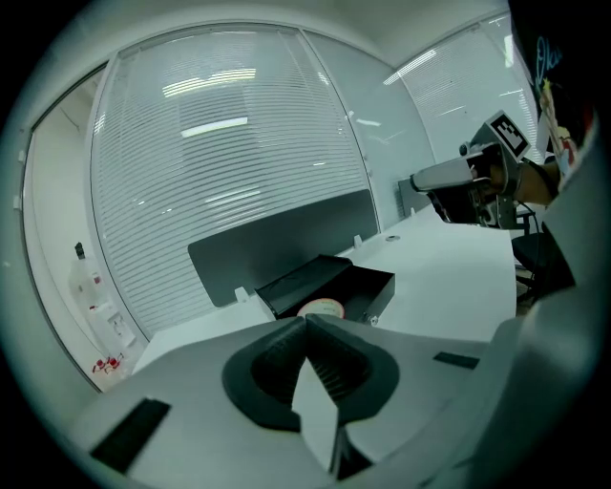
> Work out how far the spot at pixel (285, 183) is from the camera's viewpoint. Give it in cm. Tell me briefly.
Estimated at 50.2 centimetres.
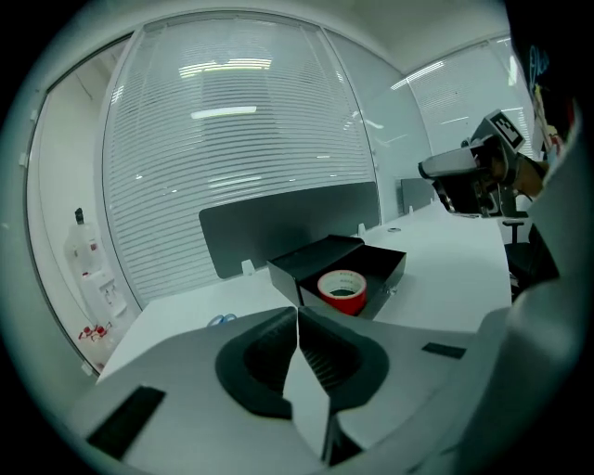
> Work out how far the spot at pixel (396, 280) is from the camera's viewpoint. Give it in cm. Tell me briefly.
Estimated at 24.3 centimetres.
